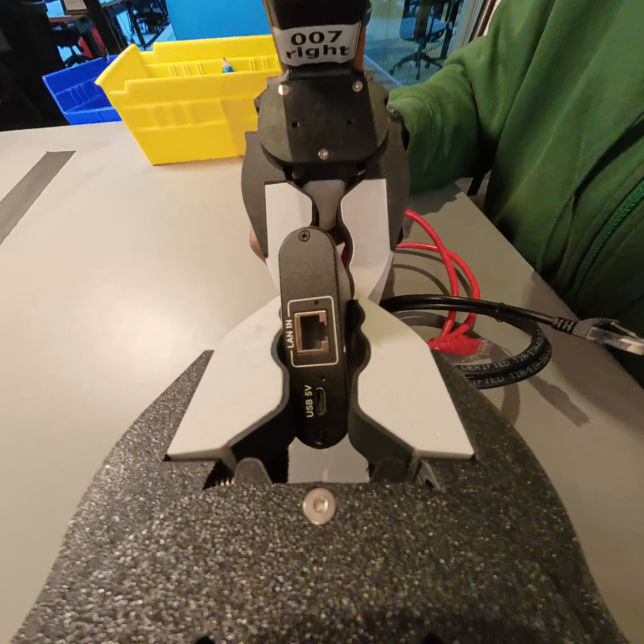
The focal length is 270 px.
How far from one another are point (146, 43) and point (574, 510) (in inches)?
247.13

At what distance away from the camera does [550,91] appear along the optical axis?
23.5 centimetres

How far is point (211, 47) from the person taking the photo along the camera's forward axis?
46.1cm

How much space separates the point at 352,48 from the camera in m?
0.13

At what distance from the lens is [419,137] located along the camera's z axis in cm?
28.0

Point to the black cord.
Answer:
[454,304]

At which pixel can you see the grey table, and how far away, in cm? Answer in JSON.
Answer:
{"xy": [139, 277], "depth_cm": 27.7}

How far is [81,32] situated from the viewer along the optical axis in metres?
2.68

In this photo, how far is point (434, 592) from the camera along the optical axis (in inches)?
1.58

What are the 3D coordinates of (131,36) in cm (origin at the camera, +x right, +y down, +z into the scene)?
(-274.3, -412.8, 390.1)

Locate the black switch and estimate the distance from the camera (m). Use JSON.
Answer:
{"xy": [311, 273], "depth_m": 0.096}

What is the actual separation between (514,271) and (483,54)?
22.5 cm

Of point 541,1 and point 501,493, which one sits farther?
point 541,1

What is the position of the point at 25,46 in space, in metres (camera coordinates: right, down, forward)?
(-1.535, -1.425, 1.399)

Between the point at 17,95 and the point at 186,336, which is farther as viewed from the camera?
the point at 17,95

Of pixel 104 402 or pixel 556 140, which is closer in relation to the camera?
pixel 104 402

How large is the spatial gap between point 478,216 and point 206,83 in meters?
0.38

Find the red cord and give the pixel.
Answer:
(453, 276)

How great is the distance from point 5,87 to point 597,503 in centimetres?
250.2

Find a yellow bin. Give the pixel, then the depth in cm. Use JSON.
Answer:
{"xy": [187, 115], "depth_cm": 37.1}

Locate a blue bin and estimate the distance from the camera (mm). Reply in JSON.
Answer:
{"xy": [79, 94], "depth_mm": 564}

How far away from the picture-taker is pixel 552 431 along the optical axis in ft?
0.60

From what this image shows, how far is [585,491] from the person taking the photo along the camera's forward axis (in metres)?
0.16
